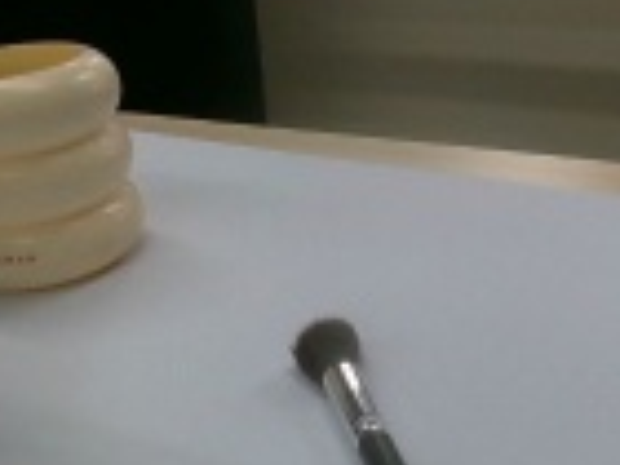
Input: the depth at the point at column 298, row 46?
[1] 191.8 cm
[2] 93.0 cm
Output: 1
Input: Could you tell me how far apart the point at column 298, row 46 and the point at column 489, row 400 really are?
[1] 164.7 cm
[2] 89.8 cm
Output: 1
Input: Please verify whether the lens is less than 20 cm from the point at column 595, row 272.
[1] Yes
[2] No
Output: 2
